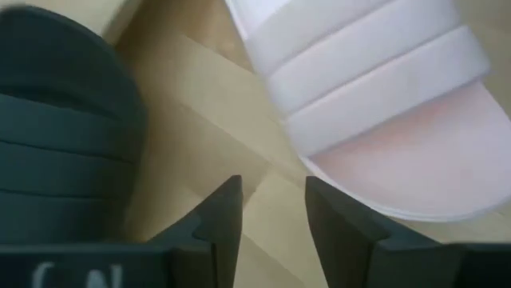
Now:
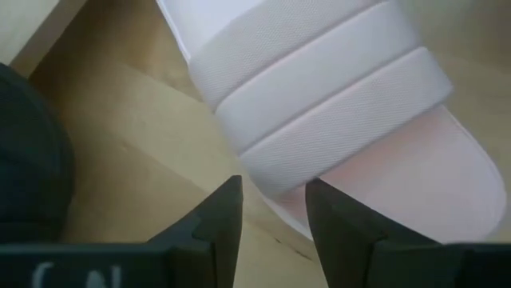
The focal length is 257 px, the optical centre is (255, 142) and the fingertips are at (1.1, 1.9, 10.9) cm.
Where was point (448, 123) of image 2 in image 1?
[482, 96]
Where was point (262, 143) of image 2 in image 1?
[305, 109]
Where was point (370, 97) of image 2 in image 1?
[408, 72]
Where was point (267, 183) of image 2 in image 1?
[305, 144]
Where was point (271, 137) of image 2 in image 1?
[310, 103]
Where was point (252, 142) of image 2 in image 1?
[297, 108]
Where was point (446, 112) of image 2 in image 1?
[481, 86]
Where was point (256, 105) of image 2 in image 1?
[300, 76]
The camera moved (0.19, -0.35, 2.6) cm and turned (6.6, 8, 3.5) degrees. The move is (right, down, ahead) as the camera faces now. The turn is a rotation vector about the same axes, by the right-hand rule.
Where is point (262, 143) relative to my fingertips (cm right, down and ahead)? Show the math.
Same point in image 1: (305, 109)
Lens distortion: small
With the camera's turn undone = (305, 109) rotated by (-6.6, -8, -3.5) degrees = (267, 137)
Shift in y = 137 − 143 = -6 px, too small to triangulate
Depth ≈ 10.2 cm
Right of the camera = (x − centre x) × depth ÷ focal length = (262 − 255) × 10.2 ÷ 257 = 0.3 cm
Down from the camera = (y − centre y) × depth ÷ focal length = (143 − 142) × 10.2 ÷ 257 = 0.0 cm
Offset = (right, down, depth) − fingertips = (0.3, 0.0, 10.2) − (1.1, 1.9, 10.9) = (-0.8, -1.9, -0.7) cm
Would closing now pinch that exact spot? no
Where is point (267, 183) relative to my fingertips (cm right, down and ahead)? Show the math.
Same point in image 1: (305, 144)
Lens distortion: small, but the parallax is too slight for a reliable depth
Depth ≈ 10.5 cm
Right of the camera = (x − centre x) × depth ÷ focal length = (267 − 255) × 10.5 ÷ 257 = 0.5 cm
Down from the camera = (y − centre y) × depth ÷ focal length = (183 − 142) × 10.5 ÷ 257 = 1.7 cm
Offset = (right, down, depth) − fingertips = (0.5, 1.7, 10.5) − (1.1, 1.9, 10.9) = (-0.6, -0.2, -0.4) cm
Would closing now pinch that exact spot? yes
